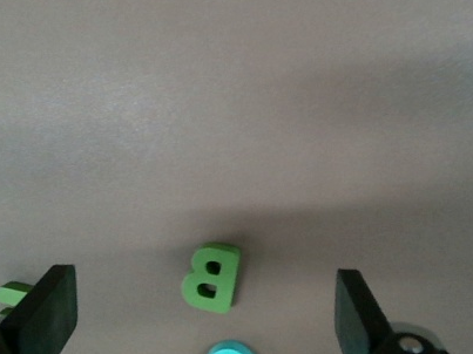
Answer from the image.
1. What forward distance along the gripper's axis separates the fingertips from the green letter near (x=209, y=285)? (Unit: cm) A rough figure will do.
Approximately 6 centimeters.
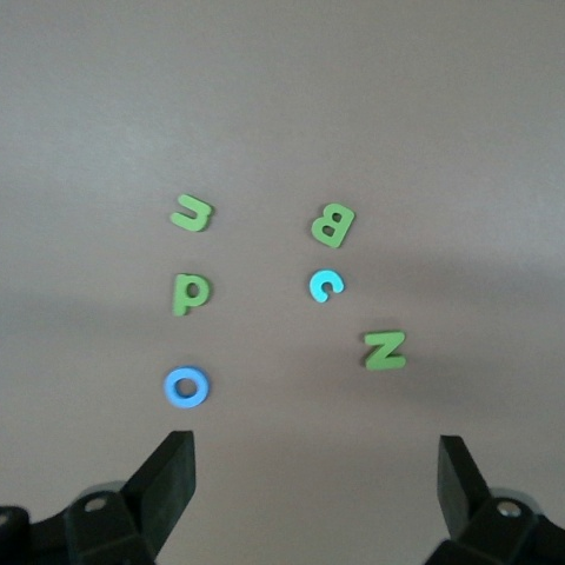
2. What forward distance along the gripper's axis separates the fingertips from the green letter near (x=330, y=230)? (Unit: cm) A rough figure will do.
Approximately 20 centimeters.
